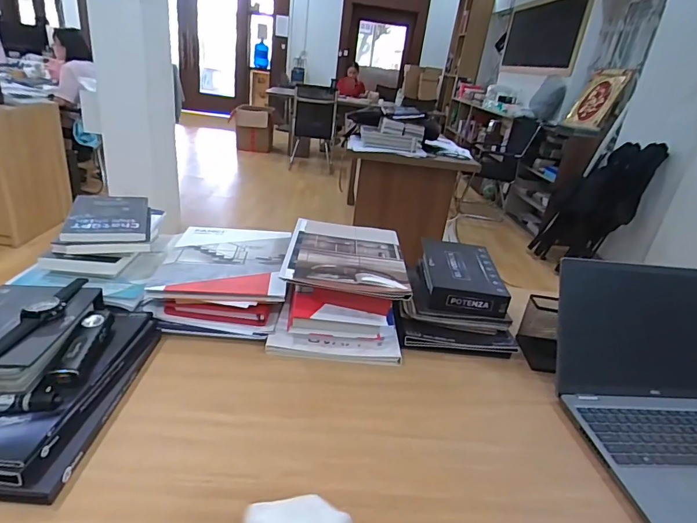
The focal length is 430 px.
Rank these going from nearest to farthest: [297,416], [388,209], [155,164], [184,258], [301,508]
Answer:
[301,508]
[297,416]
[184,258]
[155,164]
[388,209]

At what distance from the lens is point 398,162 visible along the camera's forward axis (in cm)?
233.9

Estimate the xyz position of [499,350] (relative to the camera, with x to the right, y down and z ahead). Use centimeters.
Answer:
(27.4, 16.2, 77.8)

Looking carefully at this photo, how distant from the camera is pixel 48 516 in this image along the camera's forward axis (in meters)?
0.44

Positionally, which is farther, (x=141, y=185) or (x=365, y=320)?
(x=141, y=185)

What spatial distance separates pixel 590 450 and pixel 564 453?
1.36 inches

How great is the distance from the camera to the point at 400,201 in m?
2.42

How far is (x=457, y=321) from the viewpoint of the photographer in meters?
0.78

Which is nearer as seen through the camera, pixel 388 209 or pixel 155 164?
pixel 155 164

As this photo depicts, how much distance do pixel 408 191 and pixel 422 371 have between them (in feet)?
5.82

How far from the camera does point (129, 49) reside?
1.90 metres

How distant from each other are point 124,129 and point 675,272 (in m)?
2.20

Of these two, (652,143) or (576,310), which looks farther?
(652,143)

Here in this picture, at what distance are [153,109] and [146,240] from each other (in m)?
1.56

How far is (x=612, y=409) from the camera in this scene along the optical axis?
670 millimetres

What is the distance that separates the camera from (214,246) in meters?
0.86

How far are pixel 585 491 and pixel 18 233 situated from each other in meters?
2.75

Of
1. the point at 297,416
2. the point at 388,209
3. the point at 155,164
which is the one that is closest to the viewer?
the point at 297,416

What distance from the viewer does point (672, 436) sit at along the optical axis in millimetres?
637

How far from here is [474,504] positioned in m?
0.50

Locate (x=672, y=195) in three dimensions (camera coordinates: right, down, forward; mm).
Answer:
(1603, -325, 2117)

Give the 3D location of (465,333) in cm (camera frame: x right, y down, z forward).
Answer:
(21.4, 13.1, 78.2)

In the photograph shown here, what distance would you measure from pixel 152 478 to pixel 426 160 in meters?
2.03
